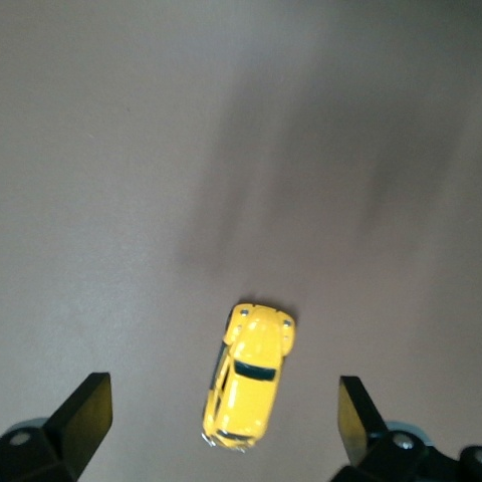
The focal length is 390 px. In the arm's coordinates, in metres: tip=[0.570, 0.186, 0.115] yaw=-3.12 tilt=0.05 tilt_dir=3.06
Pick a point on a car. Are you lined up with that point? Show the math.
Car: pixel (257, 341)
Spot straight below the gripper: (230, 305)
Gap right in the picture ≈ 0.018 m
Gap up in the picture ≈ -0.020 m
Picture right, in the arm's axes = (cos(yaw), sin(yaw)) = (cos(-3.12), sin(-3.12)) = (-1.000, -0.022)
Picture up, in the arm's axes = (-sin(yaw), cos(yaw)) = (0.022, -1.000)
Move = gap right · picture right + gap up · picture up = 0.018 · (-1.000, -0.022) + (-0.020) · (0.022, -1.000) = (-0.018, 0.020) m
Goal = tip + move = (0.570, 0.186) + (-0.018, 0.020) = (0.552, 0.206) m
Distance to move = √((-0.018)² + 0.020²) = 0.027 m
Lined up (within 0.02 m)? 0.027 ≥ 0.02, so no
